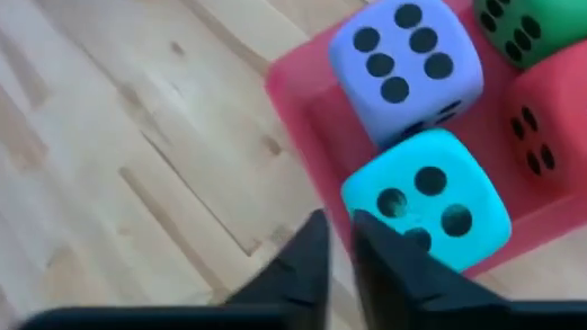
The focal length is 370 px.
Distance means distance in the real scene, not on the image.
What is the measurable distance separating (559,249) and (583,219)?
1.04 inches

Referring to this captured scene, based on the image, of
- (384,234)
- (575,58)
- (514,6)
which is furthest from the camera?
(514,6)

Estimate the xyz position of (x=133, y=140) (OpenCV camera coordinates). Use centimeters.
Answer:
(-15.7, -2.4, 36.9)

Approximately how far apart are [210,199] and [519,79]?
25.9 cm

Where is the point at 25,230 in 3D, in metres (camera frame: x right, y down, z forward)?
(-0.278, 0.068, 0.392)

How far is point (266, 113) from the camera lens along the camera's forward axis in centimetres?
33.1

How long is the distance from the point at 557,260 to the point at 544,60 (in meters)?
0.141

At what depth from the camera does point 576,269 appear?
0.243 meters

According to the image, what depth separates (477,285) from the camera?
2.45 inches

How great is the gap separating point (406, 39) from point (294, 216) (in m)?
0.165

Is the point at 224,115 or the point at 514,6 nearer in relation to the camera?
the point at 514,6

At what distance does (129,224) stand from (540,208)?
351 millimetres

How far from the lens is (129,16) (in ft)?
1.285

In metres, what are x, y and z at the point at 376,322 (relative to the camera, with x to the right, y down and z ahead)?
(0.019, 0.035, 0.081)

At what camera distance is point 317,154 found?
30.7 centimetres

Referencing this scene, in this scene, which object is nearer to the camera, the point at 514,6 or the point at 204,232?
the point at 514,6

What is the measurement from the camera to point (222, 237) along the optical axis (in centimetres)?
32.8

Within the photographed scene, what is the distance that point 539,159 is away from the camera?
0.226 meters

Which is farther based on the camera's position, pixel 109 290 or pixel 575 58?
pixel 109 290

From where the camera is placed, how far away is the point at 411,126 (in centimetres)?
22.3

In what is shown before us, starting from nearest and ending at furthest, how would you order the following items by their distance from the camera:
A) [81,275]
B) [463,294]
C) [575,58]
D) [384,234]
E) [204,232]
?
1. [463,294]
2. [384,234]
3. [575,58]
4. [204,232]
5. [81,275]

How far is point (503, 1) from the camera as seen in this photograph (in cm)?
23.0

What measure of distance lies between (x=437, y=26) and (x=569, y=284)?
20.0 cm
